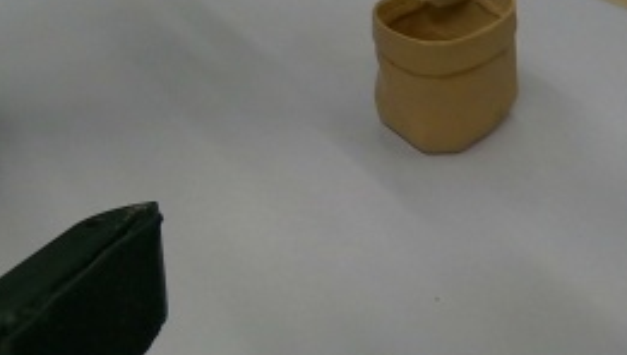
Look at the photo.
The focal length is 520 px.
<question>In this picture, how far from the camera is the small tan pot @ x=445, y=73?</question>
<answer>Approximately 255 mm</answer>
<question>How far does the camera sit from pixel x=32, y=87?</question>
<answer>Approximately 412 mm</answer>
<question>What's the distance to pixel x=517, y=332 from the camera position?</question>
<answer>Approximately 221 mm</answer>
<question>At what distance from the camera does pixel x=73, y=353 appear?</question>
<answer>Approximately 68 mm</answer>
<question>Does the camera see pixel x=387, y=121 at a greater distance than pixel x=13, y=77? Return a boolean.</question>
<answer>False</answer>
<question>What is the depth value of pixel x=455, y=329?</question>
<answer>Approximately 226 mm</answer>
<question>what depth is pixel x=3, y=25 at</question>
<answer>Approximately 488 mm</answer>
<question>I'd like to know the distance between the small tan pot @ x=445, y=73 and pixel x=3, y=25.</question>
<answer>Approximately 419 mm</answer>
